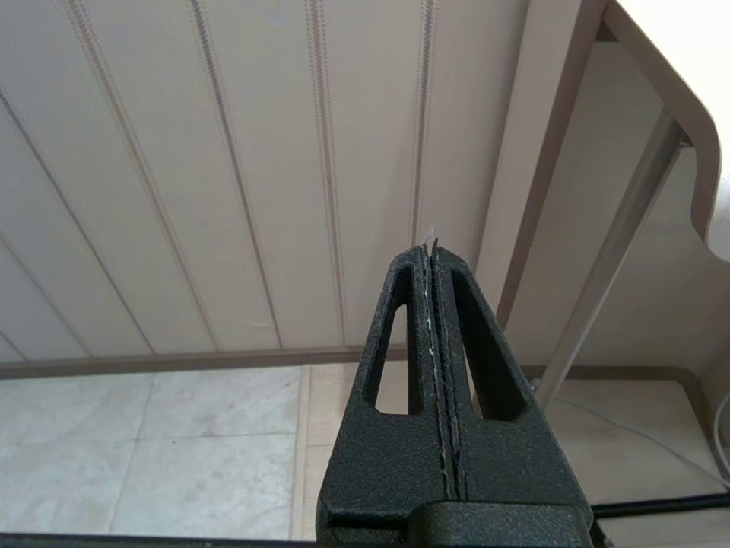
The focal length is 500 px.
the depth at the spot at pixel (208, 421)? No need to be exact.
0.93 meters.
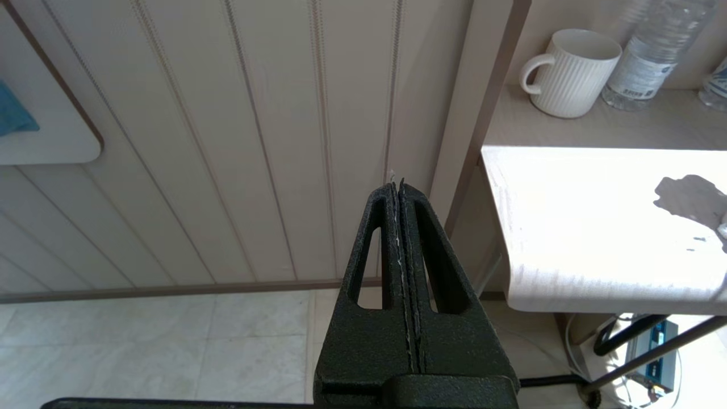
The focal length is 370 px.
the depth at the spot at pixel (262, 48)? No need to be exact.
0.58 meters.
